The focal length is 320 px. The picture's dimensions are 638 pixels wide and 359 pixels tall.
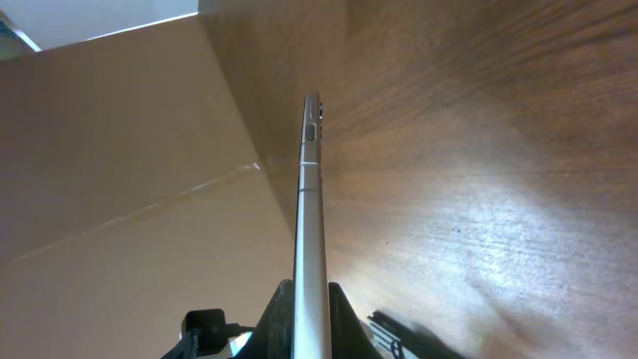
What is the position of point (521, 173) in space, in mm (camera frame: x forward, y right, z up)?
(234, 150, 4)

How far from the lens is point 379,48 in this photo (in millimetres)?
310

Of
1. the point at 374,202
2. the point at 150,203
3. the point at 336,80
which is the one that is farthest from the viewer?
the point at 150,203

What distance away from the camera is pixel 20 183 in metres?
0.710

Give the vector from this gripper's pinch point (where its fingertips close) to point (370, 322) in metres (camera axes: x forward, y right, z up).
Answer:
(0.487, 0.098, -0.225)

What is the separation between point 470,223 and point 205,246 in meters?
0.702

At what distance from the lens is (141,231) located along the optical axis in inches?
31.09

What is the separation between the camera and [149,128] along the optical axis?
2.601ft

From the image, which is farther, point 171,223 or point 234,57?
point 171,223

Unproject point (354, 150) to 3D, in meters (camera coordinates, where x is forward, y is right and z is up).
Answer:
(0.426, 0.050, 0.038)

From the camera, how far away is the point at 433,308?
1.353 ft

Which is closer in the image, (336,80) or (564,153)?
(564,153)

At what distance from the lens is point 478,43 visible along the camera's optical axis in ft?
0.734

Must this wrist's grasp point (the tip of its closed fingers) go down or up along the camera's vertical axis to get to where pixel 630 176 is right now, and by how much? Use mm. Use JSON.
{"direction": "up", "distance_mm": 36}

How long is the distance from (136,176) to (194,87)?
265 mm

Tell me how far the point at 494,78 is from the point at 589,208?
103 millimetres

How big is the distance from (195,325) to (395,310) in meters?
0.311

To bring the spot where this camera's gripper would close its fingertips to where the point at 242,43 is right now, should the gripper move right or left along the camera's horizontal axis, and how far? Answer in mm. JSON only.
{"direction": "left", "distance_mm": 143}

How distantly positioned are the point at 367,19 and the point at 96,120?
723 mm

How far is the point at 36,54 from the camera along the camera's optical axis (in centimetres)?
71.5

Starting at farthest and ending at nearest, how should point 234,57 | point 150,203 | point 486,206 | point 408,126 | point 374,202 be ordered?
point 150,203 → point 234,57 → point 374,202 → point 408,126 → point 486,206

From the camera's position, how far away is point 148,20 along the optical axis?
0.767 meters

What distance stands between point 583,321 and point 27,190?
0.971 m

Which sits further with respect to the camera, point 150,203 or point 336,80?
point 150,203

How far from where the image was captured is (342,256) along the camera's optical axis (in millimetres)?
620

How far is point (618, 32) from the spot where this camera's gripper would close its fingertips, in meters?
0.196

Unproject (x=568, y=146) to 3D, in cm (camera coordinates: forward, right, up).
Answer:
(19.9, 15.7, 2.0)
